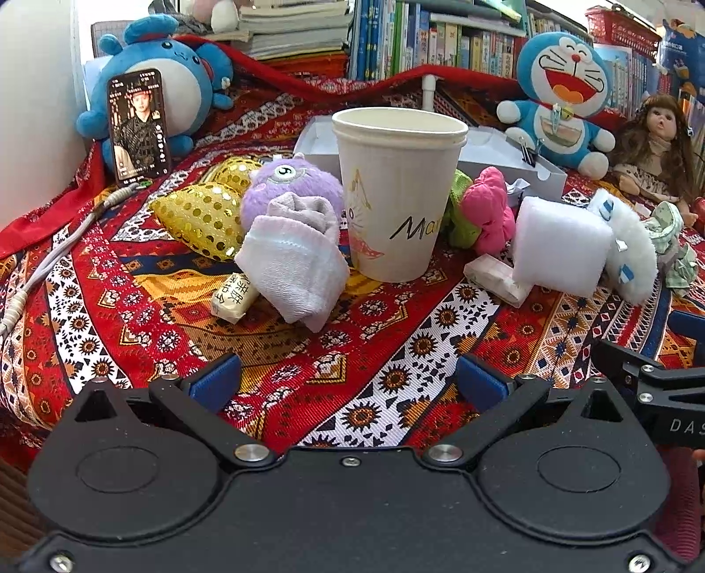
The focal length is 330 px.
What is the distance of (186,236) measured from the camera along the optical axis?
0.669 ft

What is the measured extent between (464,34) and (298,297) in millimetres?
652

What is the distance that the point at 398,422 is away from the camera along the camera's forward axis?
13.1 centimetres

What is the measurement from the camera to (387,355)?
15.9 cm

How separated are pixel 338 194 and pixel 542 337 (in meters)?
0.172

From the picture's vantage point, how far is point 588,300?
0.191 m

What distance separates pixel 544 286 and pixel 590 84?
1.418 ft

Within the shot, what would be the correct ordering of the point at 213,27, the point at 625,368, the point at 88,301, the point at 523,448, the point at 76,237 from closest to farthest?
the point at 523,448 < the point at 625,368 < the point at 88,301 < the point at 76,237 < the point at 213,27

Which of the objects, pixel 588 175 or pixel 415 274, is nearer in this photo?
pixel 415 274

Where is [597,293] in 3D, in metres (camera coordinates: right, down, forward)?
(0.186, 0.012, 0.197)

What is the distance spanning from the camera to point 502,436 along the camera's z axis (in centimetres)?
6.5

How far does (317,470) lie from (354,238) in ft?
0.524

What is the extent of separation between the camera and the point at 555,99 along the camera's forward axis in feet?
1.287

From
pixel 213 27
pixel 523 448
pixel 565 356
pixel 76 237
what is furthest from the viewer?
pixel 213 27

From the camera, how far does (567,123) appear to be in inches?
15.94

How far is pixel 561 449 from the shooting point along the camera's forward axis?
5.2 centimetres

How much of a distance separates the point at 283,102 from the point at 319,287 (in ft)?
1.599

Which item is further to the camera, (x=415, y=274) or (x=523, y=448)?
(x=415, y=274)

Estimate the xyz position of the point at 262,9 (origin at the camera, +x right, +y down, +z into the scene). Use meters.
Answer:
(-0.153, -0.466, 0.415)

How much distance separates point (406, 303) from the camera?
0.628 feet

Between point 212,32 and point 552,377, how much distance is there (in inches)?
25.69

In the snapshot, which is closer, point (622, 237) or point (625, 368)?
point (625, 368)

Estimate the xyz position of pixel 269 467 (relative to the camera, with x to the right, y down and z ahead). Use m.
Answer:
(-0.016, 0.037, 0.055)
